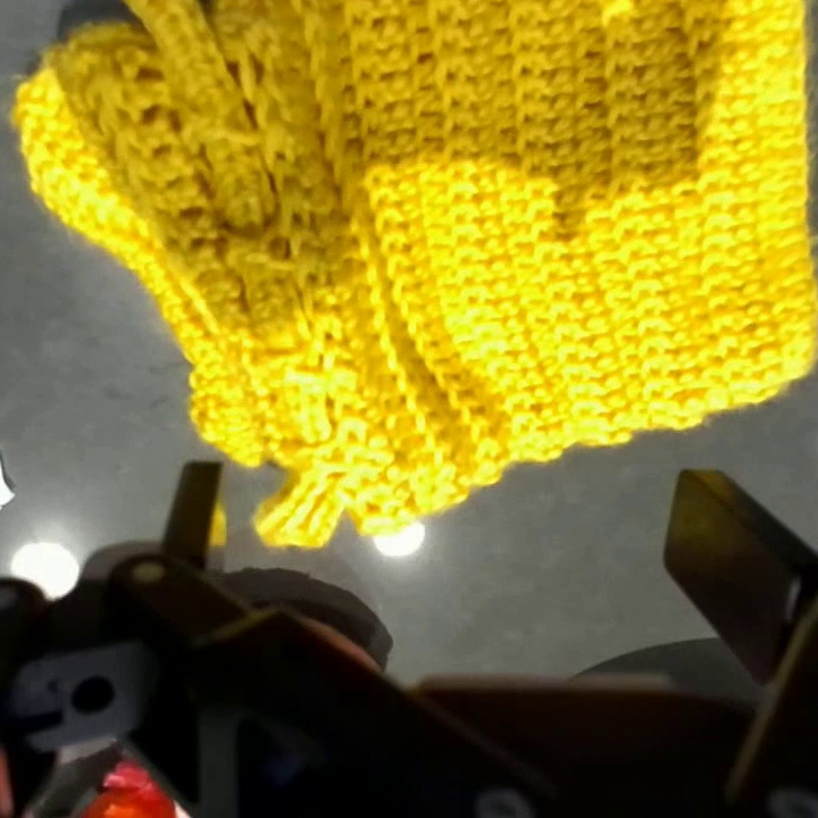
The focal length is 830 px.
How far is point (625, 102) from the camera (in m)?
0.227
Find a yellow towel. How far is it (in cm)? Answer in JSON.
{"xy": [447, 202], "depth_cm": 23.7}
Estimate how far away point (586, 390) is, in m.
0.259
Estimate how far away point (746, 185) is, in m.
0.237
